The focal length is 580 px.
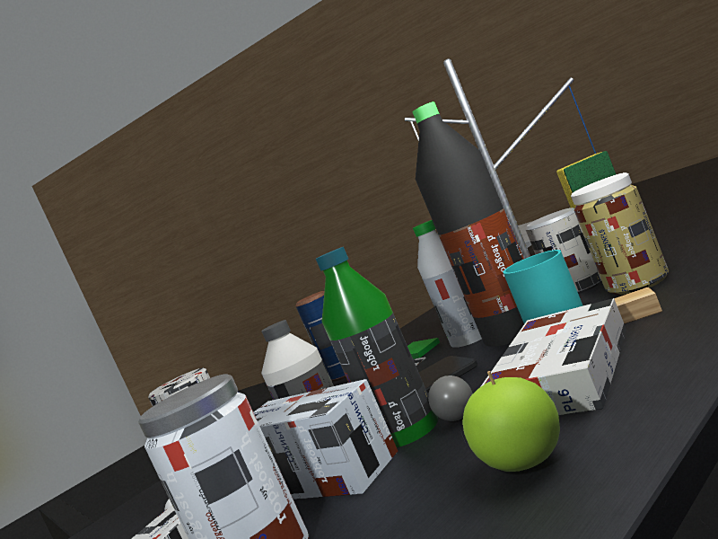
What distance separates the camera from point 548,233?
0.80m

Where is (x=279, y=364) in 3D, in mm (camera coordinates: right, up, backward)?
(-86, -102, -630)

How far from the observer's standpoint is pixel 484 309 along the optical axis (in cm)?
72.4

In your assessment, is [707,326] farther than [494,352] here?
No

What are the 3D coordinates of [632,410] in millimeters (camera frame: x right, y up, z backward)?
(206, -107, -439)

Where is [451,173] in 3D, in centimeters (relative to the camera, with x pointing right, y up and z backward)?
(11.1, 11.4, -69.7)

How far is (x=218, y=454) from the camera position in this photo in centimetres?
40.4

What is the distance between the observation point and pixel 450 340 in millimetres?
809

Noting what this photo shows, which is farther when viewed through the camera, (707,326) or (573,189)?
(573,189)

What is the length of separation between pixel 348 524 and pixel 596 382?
0.23 metres

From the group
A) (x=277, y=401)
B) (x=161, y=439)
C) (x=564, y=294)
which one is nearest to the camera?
(x=161, y=439)

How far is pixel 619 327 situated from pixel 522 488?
25.0 cm

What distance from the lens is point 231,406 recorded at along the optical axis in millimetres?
420

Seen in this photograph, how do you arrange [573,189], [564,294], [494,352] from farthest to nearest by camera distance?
[573,189]
[494,352]
[564,294]

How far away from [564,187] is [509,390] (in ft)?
1.90

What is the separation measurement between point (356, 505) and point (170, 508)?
18.8 centimetres

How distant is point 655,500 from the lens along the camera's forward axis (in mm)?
336

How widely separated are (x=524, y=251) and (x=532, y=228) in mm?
108

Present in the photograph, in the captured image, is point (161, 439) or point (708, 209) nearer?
point (161, 439)

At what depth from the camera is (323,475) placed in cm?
51.0

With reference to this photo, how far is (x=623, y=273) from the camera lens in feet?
2.30

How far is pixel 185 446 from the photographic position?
399 millimetres

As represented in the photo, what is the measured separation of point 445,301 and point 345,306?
0.893ft
